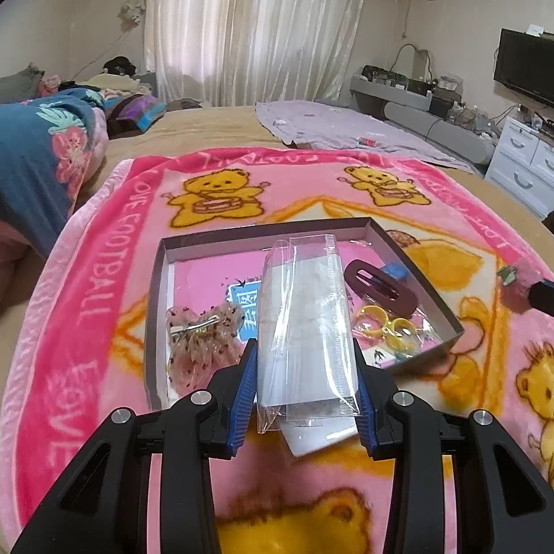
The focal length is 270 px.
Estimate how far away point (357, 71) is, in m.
2.275
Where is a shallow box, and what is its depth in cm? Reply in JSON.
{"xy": [160, 283], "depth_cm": 28.2}
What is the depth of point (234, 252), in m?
0.357
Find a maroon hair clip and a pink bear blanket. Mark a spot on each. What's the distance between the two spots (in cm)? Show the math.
Maroon hair clip: pixel (379, 288), depth ≈ 30.9 cm
Pink bear blanket: pixel (93, 248), depth ≈ 33.7 cm
Difference in the image plane ≈ 42.1 cm
Depth difference = 33.7 - 30.9 = 2.8 cm
Straight-line distance = sqrt(difference in the image plane^2 + depth difference^2) = sqrt(42.1^2 + 2.8^2) = 42.2 cm
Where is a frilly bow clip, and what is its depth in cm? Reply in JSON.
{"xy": [202, 341], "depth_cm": 22.0}
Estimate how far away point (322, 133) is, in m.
0.837
